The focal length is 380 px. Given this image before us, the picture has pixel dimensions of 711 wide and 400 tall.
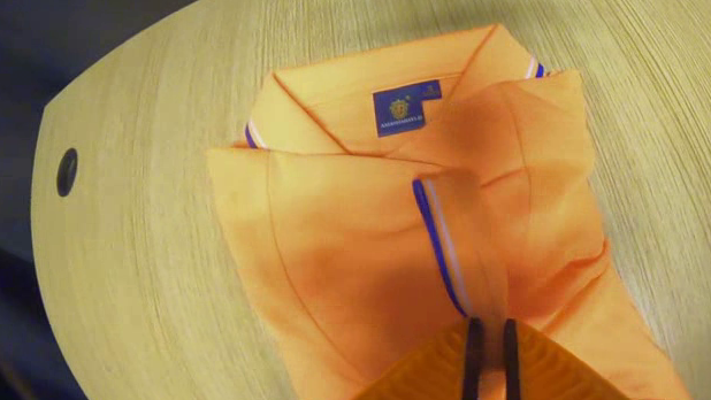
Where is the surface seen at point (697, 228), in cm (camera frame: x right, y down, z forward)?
(19.1, 2.3, 14.3)

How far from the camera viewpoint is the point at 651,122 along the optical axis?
6.42 inches

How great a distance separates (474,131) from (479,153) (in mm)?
14

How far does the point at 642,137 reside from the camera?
16.4cm

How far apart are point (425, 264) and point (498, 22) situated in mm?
187

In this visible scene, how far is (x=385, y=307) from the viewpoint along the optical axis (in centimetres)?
18.9

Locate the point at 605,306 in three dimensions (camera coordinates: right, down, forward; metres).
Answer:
(0.125, 0.068, 0.153)

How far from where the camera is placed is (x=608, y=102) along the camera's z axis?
0.175 meters

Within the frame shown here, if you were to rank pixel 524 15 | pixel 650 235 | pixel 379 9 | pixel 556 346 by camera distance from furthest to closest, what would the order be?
pixel 379 9 → pixel 524 15 → pixel 650 235 → pixel 556 346

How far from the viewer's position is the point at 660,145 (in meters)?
0.159

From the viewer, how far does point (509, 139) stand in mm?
179

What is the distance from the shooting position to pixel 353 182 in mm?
202

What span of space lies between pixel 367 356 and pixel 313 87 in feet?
0.605

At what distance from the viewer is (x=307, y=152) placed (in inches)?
8.64

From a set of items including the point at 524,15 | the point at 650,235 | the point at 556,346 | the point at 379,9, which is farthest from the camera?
the point at 379,9

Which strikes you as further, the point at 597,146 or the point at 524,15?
the point at 524,15

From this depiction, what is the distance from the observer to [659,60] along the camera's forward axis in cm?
16.5

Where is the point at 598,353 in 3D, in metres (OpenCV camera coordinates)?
(0.119, 0.098, 0.149)

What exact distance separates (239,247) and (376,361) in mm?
113

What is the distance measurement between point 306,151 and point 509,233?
0.419 feet

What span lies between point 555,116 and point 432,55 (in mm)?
88

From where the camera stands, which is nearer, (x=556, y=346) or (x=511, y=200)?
(x=556, y=346)

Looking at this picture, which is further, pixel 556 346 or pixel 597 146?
pixel 597 146
